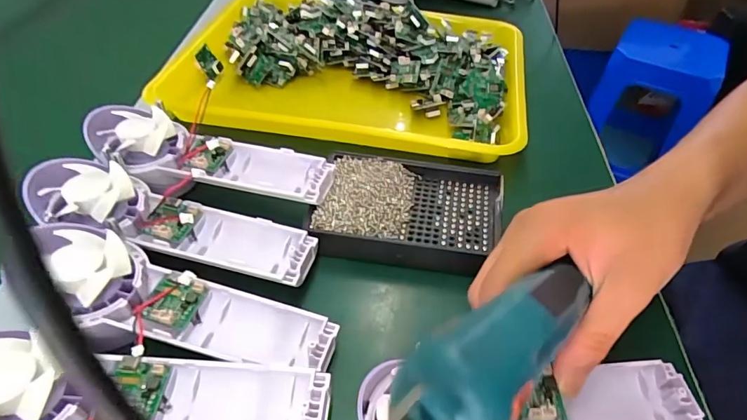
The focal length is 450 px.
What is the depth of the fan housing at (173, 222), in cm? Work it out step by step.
Endpoints: (24, 178), (317, 250)
True size ≈ 19.1 cm
Apparent size = sqrt((317 - 24)^2 + (250 - 178)^2) = 302 px
Depth = focal length * true size / apparent size = 450 * 19.1 / 302 = 28.5 cm
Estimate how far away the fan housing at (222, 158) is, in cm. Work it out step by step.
Endpoints: (83, 126), (322, 200)
True size ≈ 17.8 cm
Apparent size = sqrt((322 - 83)^2 + (200 - 126)^2) = 250 px
Depth = focal length * true size / apparent size = 450 * 17.8 / 250 = 32.0 cm
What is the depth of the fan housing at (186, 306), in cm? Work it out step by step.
Endpoints: (33, 233), (333, 353)
True size ≈ 18.4 cm
Apparent size = sqrt((333 - 33)^2 + (353 - 233)^2) = 323 px
Depth = focal length * true size / apparent size = 450 * 18.4 / 323 = 25.6 cm
